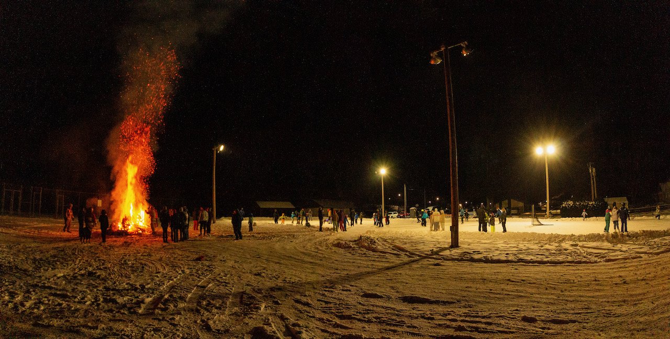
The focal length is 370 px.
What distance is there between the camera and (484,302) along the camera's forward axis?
6.92 m

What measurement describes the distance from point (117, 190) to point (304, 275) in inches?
816

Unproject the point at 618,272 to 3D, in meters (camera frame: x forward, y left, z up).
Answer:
(9.14, -6.92, -2.52)

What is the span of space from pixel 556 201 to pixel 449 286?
68.1 m

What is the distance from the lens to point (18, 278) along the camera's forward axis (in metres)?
8.34

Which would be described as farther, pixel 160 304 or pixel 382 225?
pixel 382 225

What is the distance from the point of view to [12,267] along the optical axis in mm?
9477

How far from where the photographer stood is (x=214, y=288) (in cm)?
793

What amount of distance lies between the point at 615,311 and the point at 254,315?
5896 mm

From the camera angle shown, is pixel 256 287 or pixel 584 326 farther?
pixel 256 287

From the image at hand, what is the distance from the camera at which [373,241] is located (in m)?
16.4

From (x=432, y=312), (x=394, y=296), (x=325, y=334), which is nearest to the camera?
(x=325, y=334)

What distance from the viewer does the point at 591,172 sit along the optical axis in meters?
51.0

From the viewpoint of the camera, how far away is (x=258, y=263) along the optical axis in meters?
11.4

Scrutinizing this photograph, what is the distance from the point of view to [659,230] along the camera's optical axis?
16.5 m

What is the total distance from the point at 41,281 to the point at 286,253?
7476 mm

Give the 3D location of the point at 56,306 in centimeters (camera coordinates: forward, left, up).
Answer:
(617, 460, -227)

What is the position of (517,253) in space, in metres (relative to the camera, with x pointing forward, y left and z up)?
(12.48, -6.08, -2.82)

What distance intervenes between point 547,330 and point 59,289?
8.71m

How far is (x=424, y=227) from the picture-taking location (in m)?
28.9

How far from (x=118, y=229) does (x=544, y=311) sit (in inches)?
865

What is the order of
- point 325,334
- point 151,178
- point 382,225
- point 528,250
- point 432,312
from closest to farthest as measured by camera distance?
point 325,334
point 432,312
point 528,250
point 382,225
point 151,178

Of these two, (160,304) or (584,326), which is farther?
(160,304)
